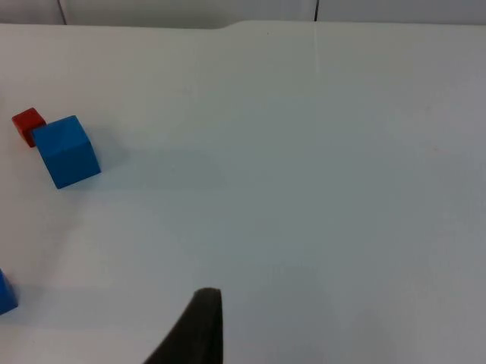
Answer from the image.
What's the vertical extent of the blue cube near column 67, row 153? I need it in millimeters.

About 50 mm.

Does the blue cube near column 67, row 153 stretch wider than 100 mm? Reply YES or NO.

NO.

